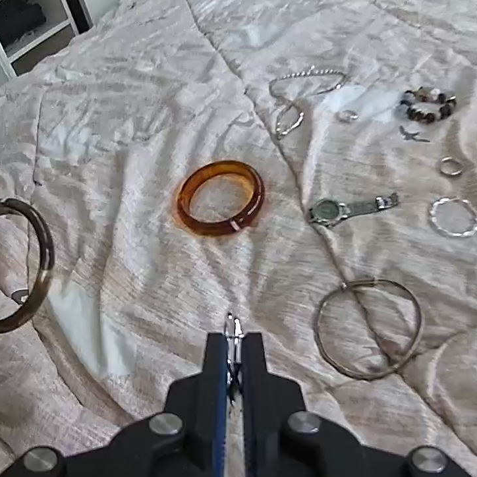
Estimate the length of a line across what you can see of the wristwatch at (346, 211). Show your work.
Actual size ≈ 6.5 cm
Endpoints: (308, 214), (391, 208)
Apparent size = √((391 − 308)² + (214 − 208)²) = 83 px
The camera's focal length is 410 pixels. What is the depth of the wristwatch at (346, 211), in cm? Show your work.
Distance from the camera = focal length × actual size ÷ apparent size = 410 × 6.5 ÷ 83 = 32.1 cm
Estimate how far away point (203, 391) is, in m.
0.09
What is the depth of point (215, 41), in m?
0.57
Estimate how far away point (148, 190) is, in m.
0.37
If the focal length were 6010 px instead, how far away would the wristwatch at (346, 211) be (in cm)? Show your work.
Distance from the camera = focal length × actual size ÷ apparent size = 6010 × 6.5 ÷ 83 = 470.7 cm
